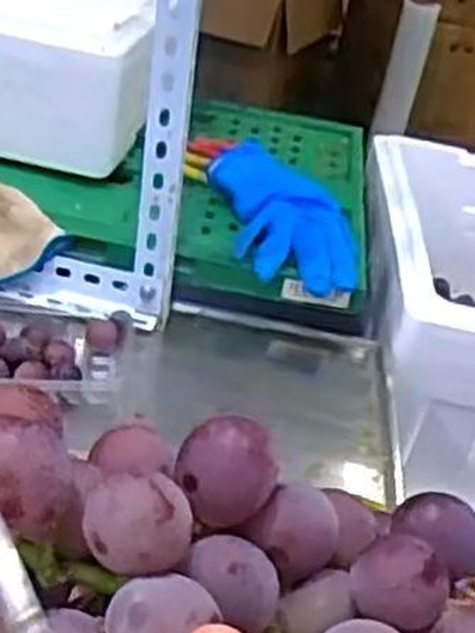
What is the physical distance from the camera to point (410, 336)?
2.657 ft

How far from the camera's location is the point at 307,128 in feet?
3.622

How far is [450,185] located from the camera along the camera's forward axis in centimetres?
114.7

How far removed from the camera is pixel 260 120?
43.45 inches

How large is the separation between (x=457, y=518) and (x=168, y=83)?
55.5cm

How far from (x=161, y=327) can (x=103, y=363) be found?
0.239 ft

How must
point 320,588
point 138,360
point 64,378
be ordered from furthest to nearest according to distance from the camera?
point 138,360, point 64,378, point 320,588

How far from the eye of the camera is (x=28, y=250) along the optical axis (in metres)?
0.805

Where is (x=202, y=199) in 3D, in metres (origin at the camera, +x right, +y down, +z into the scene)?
(-0.034, -0.106, 0.917)

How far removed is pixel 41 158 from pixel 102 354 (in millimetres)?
237

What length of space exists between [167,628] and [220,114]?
0.952m

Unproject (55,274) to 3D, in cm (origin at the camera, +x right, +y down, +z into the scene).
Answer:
(-15.2, -3.4, 80.6)

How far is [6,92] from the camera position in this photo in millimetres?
875

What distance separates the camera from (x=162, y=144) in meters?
0.761

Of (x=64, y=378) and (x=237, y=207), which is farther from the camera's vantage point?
(x=237, y=207)

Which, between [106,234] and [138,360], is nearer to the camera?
[138,360]

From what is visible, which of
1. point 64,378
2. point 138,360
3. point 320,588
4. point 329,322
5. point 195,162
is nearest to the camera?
point 320,588

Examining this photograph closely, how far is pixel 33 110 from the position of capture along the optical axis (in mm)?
873

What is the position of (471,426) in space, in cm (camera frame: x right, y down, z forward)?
(20.7, 9.8, 85.6)

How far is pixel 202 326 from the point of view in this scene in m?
0.818

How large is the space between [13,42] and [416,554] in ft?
2.406

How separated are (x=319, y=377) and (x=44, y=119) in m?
0.333

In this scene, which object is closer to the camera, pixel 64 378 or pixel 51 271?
pixel 64 378
